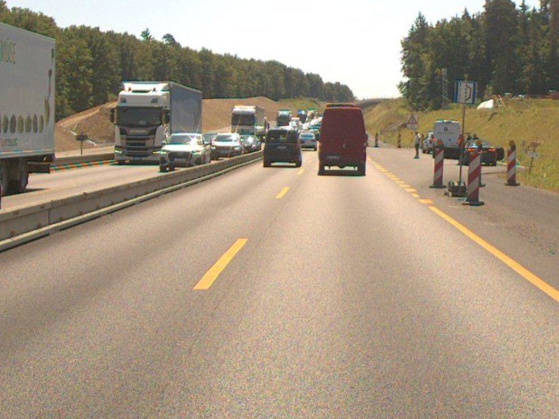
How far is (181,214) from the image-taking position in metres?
23.5

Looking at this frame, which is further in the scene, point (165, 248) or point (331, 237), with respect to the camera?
point (331, 237)

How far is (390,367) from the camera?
800 cm

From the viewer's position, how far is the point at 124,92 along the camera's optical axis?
59384 millimetres

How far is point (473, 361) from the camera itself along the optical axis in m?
8.23

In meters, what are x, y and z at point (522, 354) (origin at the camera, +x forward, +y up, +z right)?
(8.37, -1.00, 1.76)

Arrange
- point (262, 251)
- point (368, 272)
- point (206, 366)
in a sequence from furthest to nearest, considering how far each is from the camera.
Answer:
point (262, 251)
point (368, 272)
point (206, 366)

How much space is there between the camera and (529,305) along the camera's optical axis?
426 inches

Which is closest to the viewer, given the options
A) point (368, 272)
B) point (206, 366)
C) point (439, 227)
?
point (206, 366)

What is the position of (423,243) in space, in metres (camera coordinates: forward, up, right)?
(17.29, -0.49, 2.15)

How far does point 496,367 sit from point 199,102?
2591 inches

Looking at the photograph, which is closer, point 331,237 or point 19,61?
point 331,237

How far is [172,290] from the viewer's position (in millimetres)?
12012

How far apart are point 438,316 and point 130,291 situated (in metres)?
3.31

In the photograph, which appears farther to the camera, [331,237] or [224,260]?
[331,237]

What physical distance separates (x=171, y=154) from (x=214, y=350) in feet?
132

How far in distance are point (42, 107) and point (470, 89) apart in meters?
11.7

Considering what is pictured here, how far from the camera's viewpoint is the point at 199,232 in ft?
62.7

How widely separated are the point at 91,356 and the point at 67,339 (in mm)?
679

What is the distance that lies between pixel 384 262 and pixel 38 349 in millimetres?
6589

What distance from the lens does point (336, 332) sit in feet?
30.7

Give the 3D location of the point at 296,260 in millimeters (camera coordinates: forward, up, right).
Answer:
(14925, -621, 220)

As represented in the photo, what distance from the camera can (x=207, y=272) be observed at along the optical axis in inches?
529
